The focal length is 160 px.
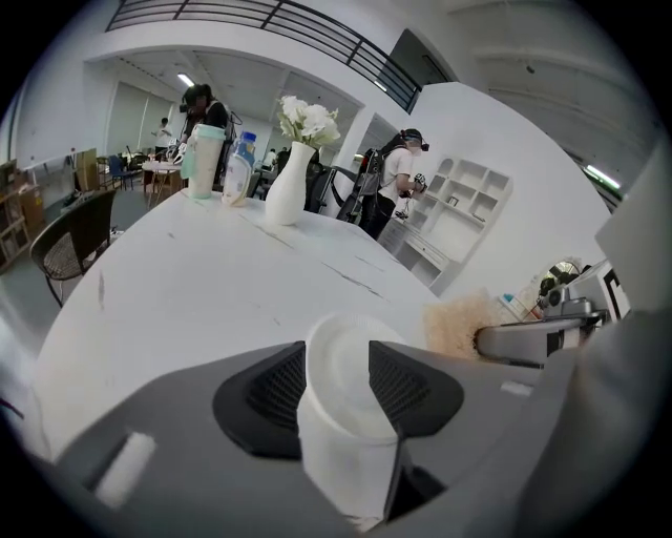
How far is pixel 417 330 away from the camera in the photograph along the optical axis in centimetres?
25.1

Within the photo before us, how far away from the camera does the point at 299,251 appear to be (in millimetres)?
318

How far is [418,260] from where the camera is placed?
211.1 centimetres

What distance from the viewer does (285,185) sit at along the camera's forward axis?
346mm

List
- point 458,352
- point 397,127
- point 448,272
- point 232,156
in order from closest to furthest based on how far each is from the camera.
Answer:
point 458,352 → point 232,156 → point 448,272 → point 397,127

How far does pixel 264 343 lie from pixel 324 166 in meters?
2.426

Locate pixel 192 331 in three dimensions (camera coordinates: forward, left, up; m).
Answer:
(0.112, 0.134, -0.061)

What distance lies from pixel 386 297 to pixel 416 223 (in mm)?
2210

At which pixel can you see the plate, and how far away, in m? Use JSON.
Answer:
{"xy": [347, 368], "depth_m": 0.151}

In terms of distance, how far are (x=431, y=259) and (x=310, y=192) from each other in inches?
61.67

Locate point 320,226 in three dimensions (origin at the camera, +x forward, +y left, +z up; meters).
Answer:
(0.508, 0.047, 0.131)

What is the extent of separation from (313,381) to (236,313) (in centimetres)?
10.5

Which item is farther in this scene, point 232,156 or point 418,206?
point 418,206

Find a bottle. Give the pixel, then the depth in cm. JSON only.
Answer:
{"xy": [236, 169], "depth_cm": 32.1}

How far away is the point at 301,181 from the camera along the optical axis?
0.363 meters

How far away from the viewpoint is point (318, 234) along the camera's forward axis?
1.435ft

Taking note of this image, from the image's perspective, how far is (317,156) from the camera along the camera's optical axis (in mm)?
1586

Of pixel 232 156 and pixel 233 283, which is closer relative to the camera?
pixel 233 283

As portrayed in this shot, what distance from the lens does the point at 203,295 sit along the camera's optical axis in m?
0.147

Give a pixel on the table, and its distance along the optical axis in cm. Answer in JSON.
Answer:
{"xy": [336, 268], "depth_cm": 32.0}
